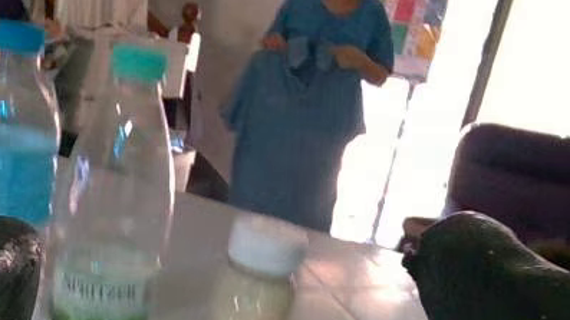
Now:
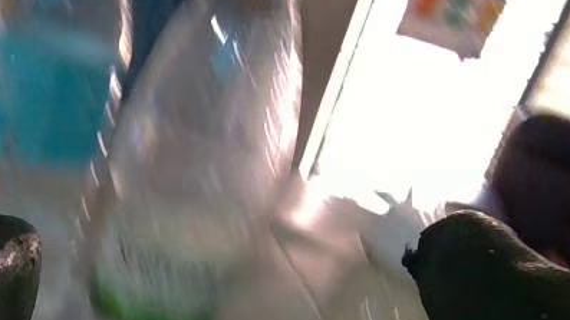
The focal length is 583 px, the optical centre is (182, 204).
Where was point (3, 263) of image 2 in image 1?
on the gripper
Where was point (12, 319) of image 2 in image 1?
on the gripper
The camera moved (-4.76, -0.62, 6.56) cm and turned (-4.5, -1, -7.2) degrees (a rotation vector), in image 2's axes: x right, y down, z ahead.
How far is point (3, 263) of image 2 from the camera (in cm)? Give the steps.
Match in image 1: it moves with the camera, so can't triangulate
Estimated depth ≈ 8.2 cm
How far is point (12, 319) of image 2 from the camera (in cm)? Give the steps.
Match in image 1: it moves with the camera, so can't triangulate
Estimated depth ≈ 8.5 cm
